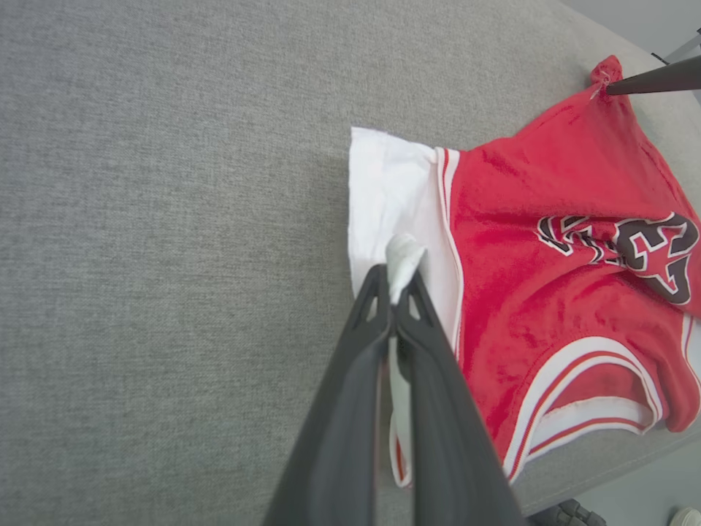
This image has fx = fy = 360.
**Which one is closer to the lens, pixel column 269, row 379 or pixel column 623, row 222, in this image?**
Pixel column 269, row 379

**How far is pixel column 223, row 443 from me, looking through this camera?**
About 0.149 meters

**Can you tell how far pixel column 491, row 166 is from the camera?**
About 0.208 meters

